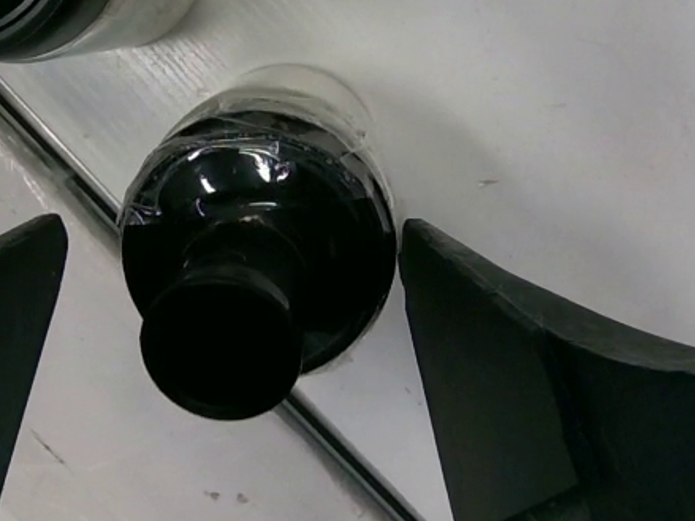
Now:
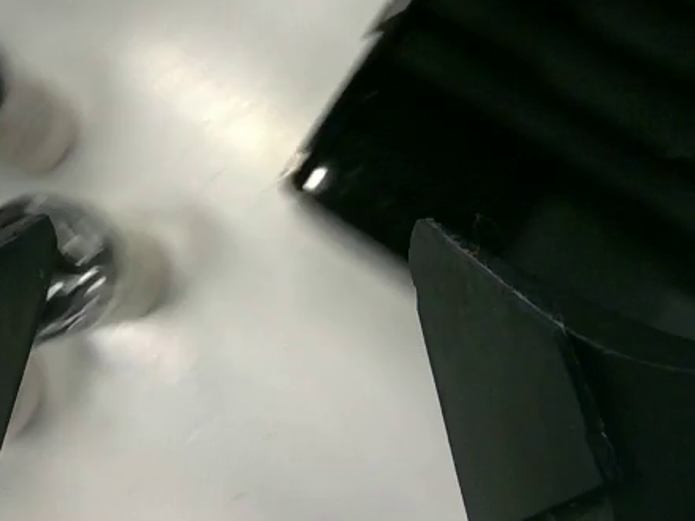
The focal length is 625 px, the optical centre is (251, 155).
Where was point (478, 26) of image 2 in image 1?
out of view
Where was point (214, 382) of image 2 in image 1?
[469, 23]
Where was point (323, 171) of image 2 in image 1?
out of view
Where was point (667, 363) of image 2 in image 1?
on the gripper
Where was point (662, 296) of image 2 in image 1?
out of view
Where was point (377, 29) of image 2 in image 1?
out of view
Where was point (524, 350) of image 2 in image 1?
on the gripper
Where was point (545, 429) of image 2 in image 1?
on the gripper
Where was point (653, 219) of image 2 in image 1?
out of view
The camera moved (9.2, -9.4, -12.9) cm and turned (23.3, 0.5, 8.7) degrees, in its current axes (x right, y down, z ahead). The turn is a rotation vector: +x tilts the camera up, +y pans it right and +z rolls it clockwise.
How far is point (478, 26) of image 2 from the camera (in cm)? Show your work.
Same point in image 1: out of view, so can't triangulate
Depth ≈ 33.2 cm
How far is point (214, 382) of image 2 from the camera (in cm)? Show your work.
Same point in image 1: (469, 23)
Lens distortion: small
With the camera's turn undone = (469, 23) rotated by (-23.3, -0.5, -8.7) degrees = (457, 249)
Disparity in x = 457 − 214 = 243 px
Pixels from centre = 457 − 251 = 206 px
Depth = (focal length × move right − pixels from centre × move ahead) / disparity = (625 × 9.2 − 206 × (-12.9)) / 243 = (5750 − (-2657.4)) / 243 = 8407.4 / 243 = 34.6 cm
